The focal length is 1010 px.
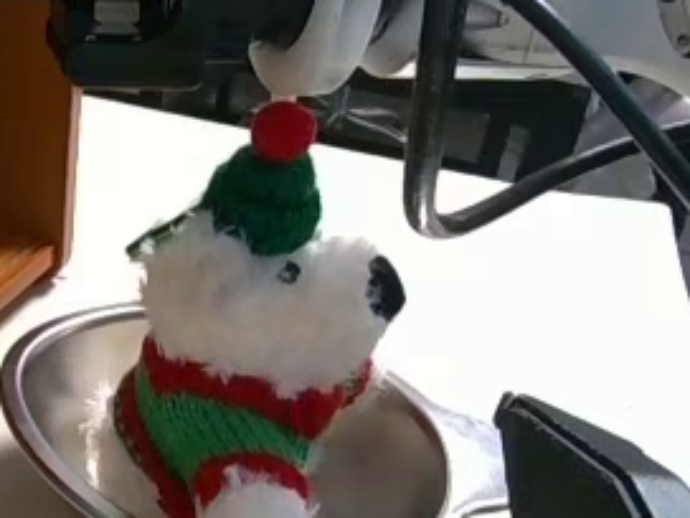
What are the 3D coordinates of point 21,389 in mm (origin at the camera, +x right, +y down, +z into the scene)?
(-92, 37, 275)

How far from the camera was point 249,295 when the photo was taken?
24.2 centimetres

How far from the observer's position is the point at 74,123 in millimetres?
378

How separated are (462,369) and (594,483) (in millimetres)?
343

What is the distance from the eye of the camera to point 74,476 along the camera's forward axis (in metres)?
0.252

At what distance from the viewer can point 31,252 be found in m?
0.386

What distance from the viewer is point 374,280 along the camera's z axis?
9.88 inches

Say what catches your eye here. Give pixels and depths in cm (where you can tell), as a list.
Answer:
- shiny steel bowl (77, 468)
- toy (254, 359): 25.1 cm

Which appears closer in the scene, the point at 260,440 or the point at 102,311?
the point at 260,440

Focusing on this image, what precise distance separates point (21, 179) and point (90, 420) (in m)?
0.128

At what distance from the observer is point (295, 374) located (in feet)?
0.837

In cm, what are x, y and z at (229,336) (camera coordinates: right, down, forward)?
(-2.9, 1.9, 24.8)

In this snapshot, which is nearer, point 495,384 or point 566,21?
point 566,21

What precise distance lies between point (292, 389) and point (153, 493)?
0.154 feet

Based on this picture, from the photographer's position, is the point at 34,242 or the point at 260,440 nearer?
the point at 260,440

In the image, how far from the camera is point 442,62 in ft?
0.644

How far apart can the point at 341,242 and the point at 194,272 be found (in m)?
0.037

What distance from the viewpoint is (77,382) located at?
11.98 inches
